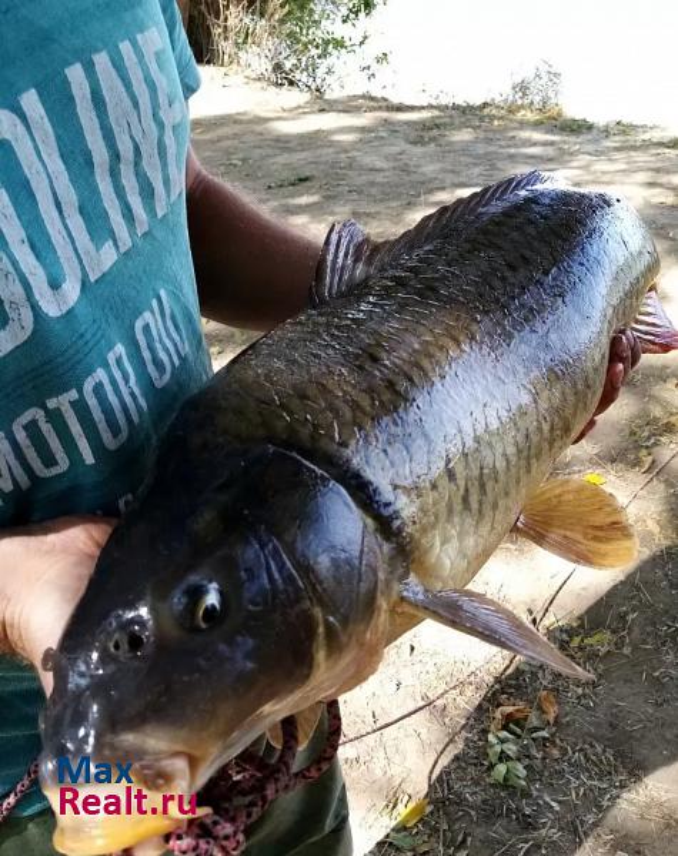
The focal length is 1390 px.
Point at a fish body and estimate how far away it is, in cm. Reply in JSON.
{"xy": [350, 477], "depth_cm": 87.1}
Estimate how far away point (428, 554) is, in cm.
92.0
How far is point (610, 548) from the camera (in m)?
1.173
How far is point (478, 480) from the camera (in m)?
0.981
